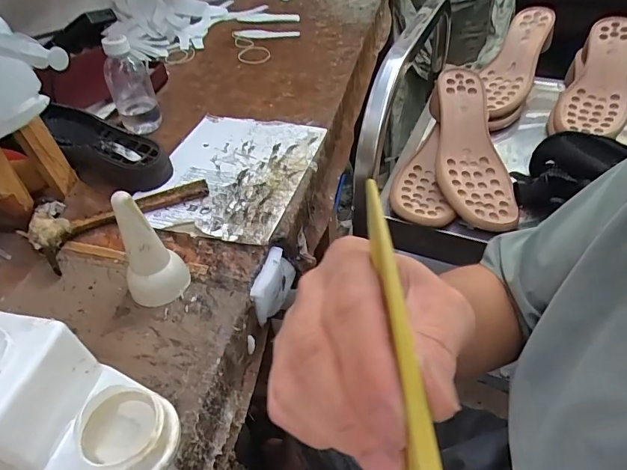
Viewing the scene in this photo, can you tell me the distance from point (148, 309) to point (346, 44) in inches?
31.56

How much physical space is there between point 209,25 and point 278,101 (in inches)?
19.14

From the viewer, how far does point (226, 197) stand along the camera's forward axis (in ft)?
2.049

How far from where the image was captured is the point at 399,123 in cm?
149.8

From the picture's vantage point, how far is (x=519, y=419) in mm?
303

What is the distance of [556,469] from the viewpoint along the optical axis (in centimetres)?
26.0

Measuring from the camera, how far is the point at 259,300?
1.732 feet

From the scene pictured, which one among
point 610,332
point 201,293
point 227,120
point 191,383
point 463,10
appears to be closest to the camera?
point 610,332

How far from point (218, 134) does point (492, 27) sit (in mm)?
1108

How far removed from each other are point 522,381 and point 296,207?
0.373 metres

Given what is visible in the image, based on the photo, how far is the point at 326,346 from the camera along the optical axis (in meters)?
0.134

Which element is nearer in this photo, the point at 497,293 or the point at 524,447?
the point at 524,447

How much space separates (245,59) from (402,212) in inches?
26.60

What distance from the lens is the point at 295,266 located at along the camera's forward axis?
61.2cm

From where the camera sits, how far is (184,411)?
16.11 inches

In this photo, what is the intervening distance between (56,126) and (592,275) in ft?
2.487

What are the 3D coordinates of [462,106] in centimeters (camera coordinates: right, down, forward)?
(20.0, -17.2, 56.9)

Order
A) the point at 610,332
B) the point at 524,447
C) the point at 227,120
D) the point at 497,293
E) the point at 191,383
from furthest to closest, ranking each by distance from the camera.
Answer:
1. the point at 227,120
2. the point at 191,383
3. the point at 497,293
4. the point at 524,447
5. the point at 610,332

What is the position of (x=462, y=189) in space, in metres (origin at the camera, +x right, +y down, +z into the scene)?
(0.183, -0.056, 0.522)

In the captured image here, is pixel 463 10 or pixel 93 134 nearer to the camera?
pixel 93 134

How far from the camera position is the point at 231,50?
1.032m

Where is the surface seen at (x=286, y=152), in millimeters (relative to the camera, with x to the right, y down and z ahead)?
(-45, -136, 699)

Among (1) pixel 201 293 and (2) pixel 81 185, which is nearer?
(1) pixel 201 293
